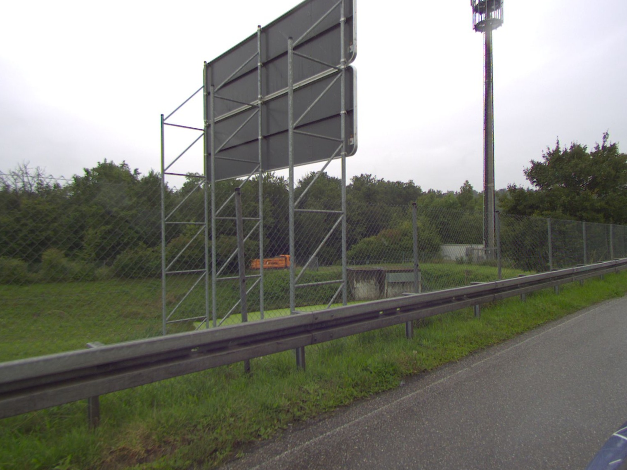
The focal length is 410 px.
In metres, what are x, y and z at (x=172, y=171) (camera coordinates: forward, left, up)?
(8.47, 2.97, 1.27)

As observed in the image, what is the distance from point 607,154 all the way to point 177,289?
3536 cm

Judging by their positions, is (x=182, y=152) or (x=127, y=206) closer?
(x=182, y=152)

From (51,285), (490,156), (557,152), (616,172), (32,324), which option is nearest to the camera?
(616,172)

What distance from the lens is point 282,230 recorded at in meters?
78.6

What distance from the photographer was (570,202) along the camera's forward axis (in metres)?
23.2

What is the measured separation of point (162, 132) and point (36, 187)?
61308 mm

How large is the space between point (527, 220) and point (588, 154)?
17.8 ft

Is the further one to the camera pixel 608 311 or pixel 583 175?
pixel 583 175

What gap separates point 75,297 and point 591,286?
36.1 metres

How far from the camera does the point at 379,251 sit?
59950 millimetres

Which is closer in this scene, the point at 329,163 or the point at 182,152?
the point at 329,163

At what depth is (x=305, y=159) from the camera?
6.77 meters

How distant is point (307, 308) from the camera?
140ft

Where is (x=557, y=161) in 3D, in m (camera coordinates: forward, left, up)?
(24.54, -14.26, 4.17)

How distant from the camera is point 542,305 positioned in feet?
26.2

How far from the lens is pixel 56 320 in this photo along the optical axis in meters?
31.0

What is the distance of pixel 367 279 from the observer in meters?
48.0

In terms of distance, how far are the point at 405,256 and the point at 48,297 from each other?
43.5 meters

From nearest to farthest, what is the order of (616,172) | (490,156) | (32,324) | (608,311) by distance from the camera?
(608,311) → (616,172) → (32,324) → (490,156)

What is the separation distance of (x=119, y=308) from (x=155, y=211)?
86.8ft

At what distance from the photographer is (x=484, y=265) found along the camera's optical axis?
53.8 m

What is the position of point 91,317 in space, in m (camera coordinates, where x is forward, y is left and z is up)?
(32.60, 18.00, -6.45)
